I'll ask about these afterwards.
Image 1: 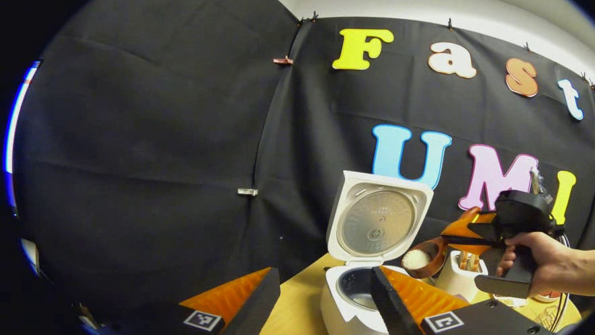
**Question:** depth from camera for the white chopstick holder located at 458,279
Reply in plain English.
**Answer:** The depth of the white chopstick holder located at 458,279 is 15.1 inches.

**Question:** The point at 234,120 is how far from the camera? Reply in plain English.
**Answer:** Seen from the camera, the point at 234,120 lies at a depth of 34.2 inches.

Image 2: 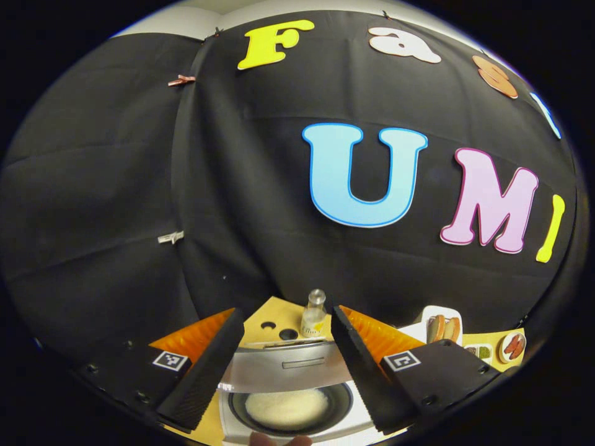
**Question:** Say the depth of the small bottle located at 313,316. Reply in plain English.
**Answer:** The distance from the camera to the small bottle located at 313,316 comes out to 17.7 inches.

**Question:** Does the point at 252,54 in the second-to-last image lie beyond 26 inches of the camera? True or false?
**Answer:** true

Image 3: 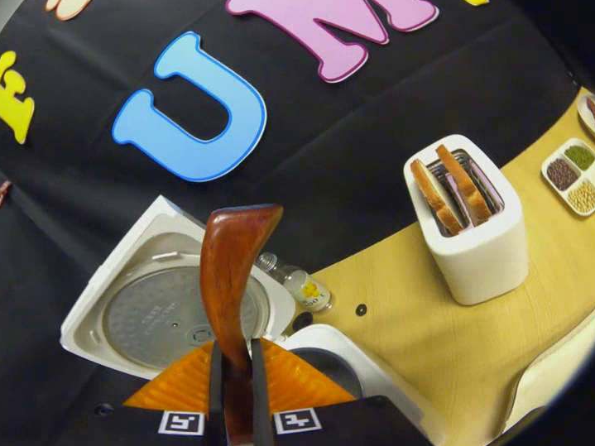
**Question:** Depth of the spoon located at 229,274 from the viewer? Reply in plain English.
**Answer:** The depth of the spoon located at 229,274 is 3.7 inches.

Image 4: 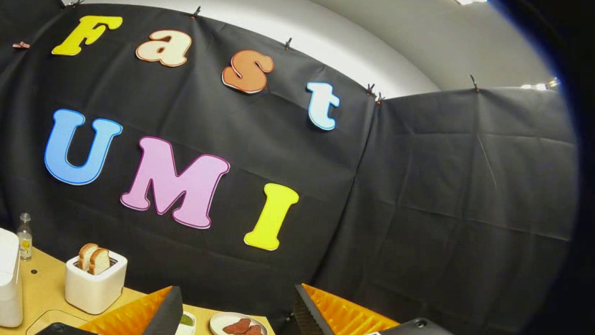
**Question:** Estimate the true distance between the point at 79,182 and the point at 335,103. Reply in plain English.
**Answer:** As the crow flies, the point at 79,182 to the point at 335,103 is 49.2 inches.

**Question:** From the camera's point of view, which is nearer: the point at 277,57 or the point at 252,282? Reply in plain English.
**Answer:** Between the point at 252,282 and the point at 277,57, the nearer to the camera turns out to be the point at 252,282.

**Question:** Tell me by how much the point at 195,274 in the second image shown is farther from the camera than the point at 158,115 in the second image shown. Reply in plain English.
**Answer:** The point at 195,274 in the second image shown is farther from the camera than the point at 158,115 in the second image shown by 10.4 inches.

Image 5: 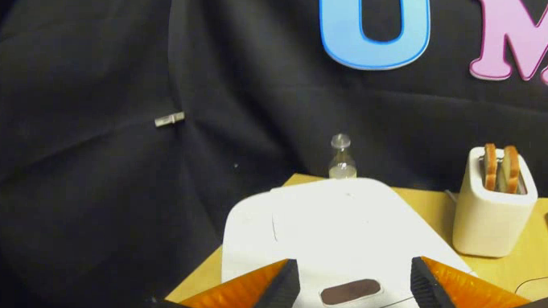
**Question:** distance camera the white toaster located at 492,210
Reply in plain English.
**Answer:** The white toaster located at 492,210 has a depth from the camera of 10.5 inches.

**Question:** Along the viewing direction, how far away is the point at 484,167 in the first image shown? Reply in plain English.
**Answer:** From where the picture was taken, the point at 484,167 in the first image shown is about 24.8 inches away.

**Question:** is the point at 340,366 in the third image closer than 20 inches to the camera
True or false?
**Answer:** true

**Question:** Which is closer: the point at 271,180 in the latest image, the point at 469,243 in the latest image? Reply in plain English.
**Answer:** For the point at 271,180 in the latest image versus the point at 469,243 in the latest image, closer to the camera is the point at 469,243 in the latest image.

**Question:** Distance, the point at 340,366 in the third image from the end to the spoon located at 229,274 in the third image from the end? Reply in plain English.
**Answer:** distance from the point at 340,366 in the third image from the end to the spoon located at 229,274 in the third image from the end is roughly 9.0 inches

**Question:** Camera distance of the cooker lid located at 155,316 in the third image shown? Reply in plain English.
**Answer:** From where the picture was taken, the cooker lid located at 155,316 in the third image shown is about 9.9 inches away.

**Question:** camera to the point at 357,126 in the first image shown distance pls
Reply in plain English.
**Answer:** Looking through the camera, the point at 357,126 in the first image shown is about 34.6 inches away.

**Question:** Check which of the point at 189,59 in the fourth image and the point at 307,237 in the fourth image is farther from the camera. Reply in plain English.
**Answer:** Between the point at 189,59 in the fourth image and the point at 307,237 in the fourth image, the one lying at greater depth is the point at 307,237 in the fourth image.

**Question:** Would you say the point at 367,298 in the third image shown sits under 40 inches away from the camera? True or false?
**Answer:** true

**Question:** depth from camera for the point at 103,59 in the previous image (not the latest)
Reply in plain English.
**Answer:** Looking through the camera, the point at 103,59 in the previous image (not the latest) is about 24.5 inches away.

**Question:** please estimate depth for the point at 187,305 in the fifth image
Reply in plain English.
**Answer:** Measured from the camera, the point at 187,305 in the fifth image is 3.7 inches away.

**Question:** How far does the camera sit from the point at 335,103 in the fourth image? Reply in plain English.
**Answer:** The camera sees the point at 335,103 in the fourth image at a depth of 46.3 inches.

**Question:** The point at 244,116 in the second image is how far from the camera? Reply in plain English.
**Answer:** The depth of the point at 244,116 in the second image is 20.9 inches.

